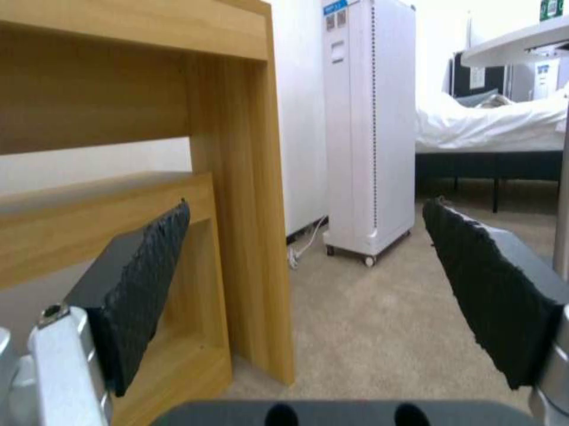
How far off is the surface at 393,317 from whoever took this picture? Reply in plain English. The depth is 1057 millimetres.
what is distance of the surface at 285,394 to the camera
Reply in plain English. Close to 804 millimetres.
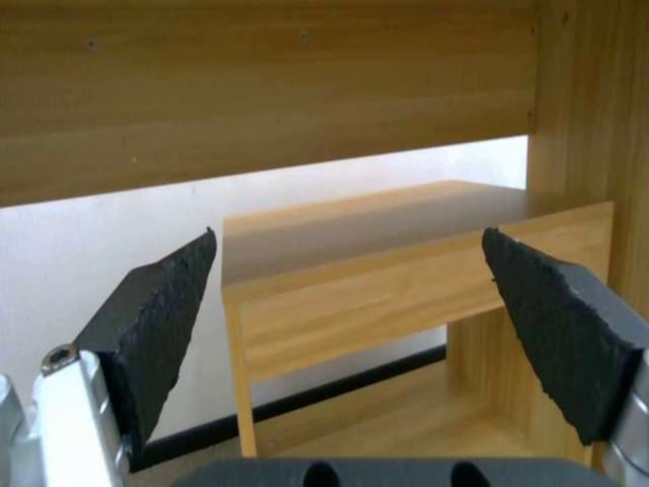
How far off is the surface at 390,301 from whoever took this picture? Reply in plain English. The depth is 429 millimetres.
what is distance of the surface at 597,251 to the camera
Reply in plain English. Close to 508 millimetres.
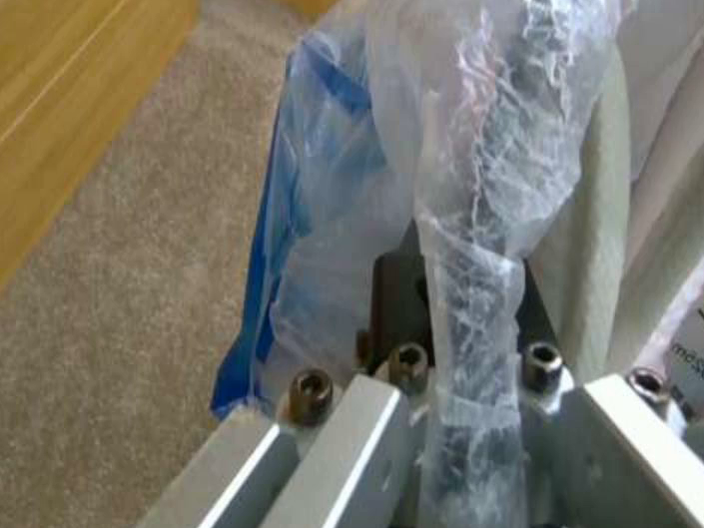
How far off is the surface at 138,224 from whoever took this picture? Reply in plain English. The depth is 454 millimetres.
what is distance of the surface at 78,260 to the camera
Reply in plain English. Close to 424 millimetres.
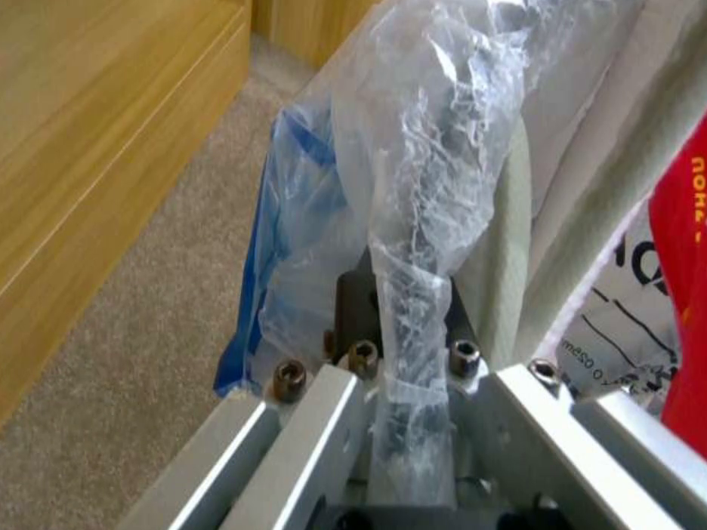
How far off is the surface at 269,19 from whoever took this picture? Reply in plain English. The depth is 573 millimetres.
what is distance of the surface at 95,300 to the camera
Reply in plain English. Close to 361 millimetres.
